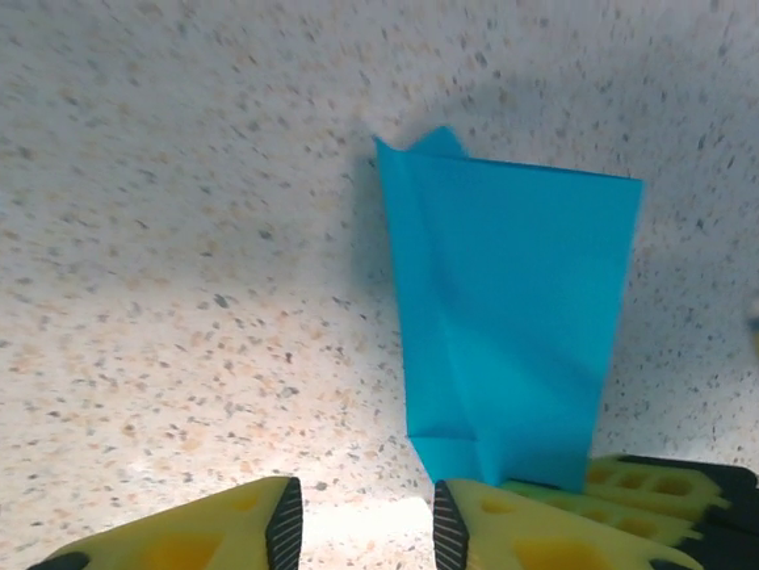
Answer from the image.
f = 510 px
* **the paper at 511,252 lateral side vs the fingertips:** right
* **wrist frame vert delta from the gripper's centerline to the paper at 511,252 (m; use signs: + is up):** +0.018
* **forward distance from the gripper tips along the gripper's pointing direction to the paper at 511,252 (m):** 0.082
